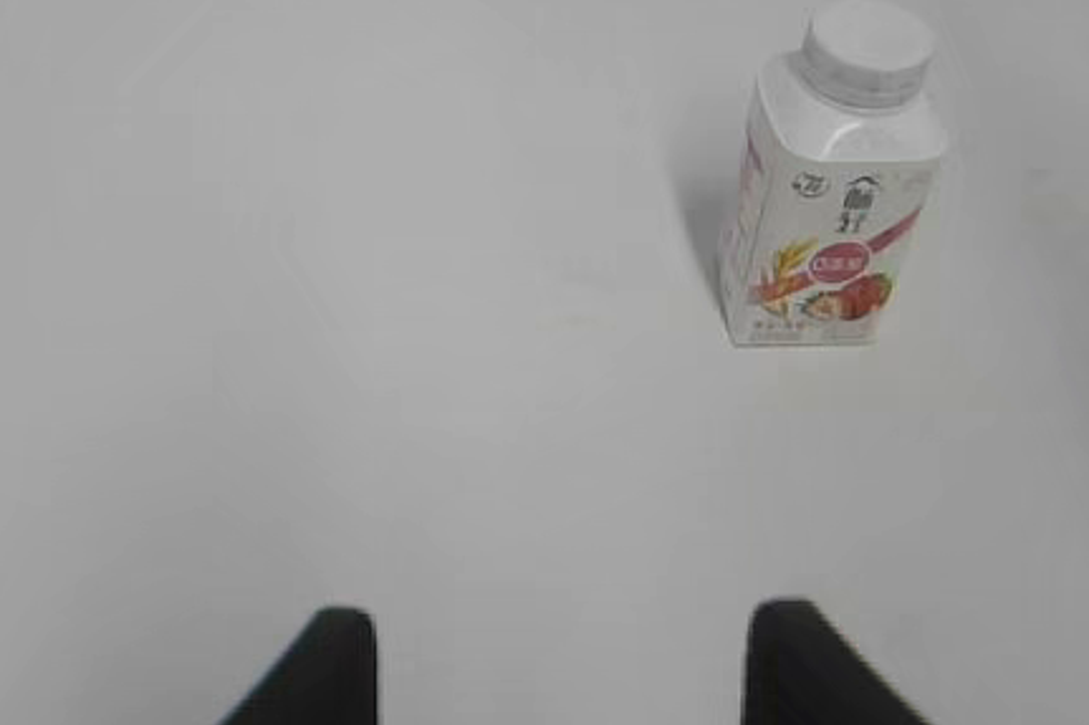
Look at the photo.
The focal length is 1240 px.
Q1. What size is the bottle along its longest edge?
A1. roughly 5 inches

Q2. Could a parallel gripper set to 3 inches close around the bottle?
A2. yes

